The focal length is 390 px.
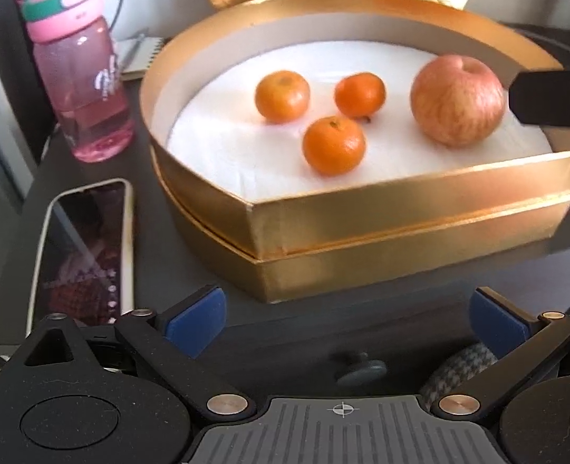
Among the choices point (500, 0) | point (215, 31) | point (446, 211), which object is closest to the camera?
point (446, 211)

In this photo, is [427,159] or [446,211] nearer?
[446,211]

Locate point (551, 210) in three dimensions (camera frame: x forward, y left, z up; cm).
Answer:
(21.9, -17.6, 1.2)

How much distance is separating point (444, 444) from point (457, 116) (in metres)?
0.26

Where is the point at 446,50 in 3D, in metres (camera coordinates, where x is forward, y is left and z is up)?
(0.375, -0.174, 0.200)

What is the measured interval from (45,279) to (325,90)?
0.964 ft

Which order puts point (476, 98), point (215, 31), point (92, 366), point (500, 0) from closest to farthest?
point (92, 366) → point (476, 98) → point (215, 31) → point (500, 0)

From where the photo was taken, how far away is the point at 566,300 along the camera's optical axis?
0.34 meters

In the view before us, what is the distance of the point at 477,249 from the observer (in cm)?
23.6

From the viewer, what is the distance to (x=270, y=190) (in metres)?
0.28

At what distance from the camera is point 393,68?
1.224 feet

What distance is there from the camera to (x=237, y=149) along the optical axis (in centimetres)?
31.1

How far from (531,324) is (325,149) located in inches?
7.71

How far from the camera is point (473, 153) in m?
0.29

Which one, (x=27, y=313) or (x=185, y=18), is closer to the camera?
(x=27, y=313)

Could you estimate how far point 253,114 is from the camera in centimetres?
33.9

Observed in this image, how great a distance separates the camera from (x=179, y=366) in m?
0.08

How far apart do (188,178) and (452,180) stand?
13.6 centimetres

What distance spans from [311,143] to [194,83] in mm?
169

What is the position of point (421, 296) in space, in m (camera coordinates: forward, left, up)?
(0.244, -0.088, -0.043)

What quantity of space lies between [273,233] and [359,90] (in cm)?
16.9

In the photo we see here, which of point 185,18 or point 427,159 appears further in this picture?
point 185,18

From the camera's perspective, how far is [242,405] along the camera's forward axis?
6.5 centimetres
